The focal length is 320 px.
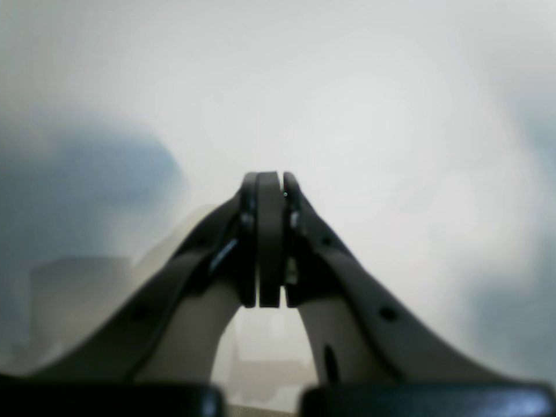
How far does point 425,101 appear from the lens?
169 millimetres

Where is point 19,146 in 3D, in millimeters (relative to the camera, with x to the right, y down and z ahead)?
(-137, -33, 161)

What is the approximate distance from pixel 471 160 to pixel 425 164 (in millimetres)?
24

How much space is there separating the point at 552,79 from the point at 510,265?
0.102 m

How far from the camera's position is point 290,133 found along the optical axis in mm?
166

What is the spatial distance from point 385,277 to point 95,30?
0.657ft

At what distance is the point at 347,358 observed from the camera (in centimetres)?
6.8

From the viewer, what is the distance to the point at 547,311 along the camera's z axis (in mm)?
174

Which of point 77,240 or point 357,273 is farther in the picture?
point 77,240

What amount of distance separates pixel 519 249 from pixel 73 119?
9.77 inches

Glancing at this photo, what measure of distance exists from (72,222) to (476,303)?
22.1 cm

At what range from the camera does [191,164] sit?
165 mm

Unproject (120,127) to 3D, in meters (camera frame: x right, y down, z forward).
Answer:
(-0.083, -0.042, 0.163)

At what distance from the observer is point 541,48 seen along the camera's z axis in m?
0.171

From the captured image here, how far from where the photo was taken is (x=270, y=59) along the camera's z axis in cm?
16.5

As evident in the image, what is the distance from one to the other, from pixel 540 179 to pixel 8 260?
290mm

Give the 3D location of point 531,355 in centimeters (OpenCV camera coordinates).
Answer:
(13.8, 8.0, 17.3)

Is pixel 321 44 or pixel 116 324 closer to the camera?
pixel 116 324

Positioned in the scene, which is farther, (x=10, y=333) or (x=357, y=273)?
(x=10, y=333)

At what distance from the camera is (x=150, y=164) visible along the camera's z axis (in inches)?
6.45

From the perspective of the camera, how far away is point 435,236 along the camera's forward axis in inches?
6.72
